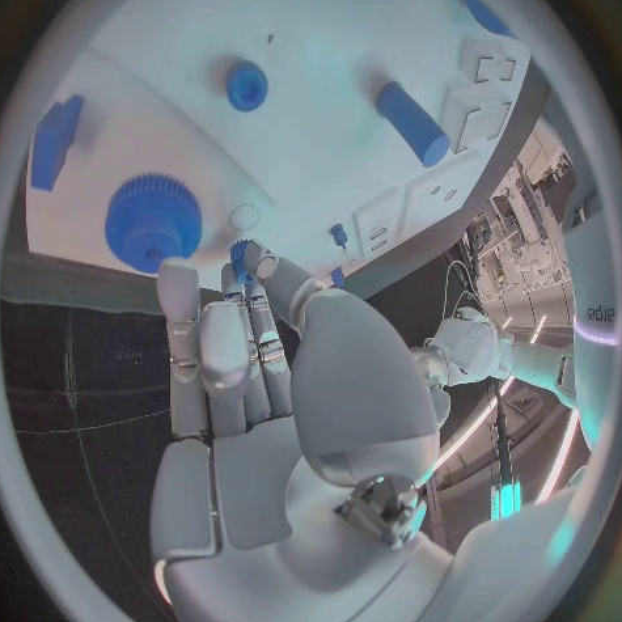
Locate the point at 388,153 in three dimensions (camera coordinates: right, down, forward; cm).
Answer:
(6.1, -9.7, 11.0)

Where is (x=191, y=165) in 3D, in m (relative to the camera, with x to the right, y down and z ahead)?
(-0.063, -0.062, 0.069)

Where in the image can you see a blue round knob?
(246, 85)

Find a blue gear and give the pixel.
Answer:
(153, 220)

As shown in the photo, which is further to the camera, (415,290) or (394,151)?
(415,290)

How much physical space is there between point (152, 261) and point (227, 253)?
7.2cm

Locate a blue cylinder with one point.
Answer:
(414,125)

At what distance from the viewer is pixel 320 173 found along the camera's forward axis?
102mm

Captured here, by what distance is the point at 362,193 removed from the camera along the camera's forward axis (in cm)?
14.8

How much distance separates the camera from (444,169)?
0.141 m

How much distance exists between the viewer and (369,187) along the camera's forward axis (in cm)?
14.5

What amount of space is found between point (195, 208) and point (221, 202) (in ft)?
0.064

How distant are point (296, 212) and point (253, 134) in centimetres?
7.9

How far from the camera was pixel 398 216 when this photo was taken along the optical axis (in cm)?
20.1

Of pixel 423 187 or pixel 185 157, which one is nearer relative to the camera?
pixel 185 157

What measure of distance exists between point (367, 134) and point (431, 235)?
0.338m

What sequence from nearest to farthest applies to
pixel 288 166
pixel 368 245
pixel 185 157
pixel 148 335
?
pixel 185 157 → pixel 288 166 → pixel 368 245 → pixel 148 335

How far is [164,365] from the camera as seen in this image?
0.516 metres

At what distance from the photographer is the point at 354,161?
10.1 cm

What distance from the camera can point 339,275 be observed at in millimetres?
285
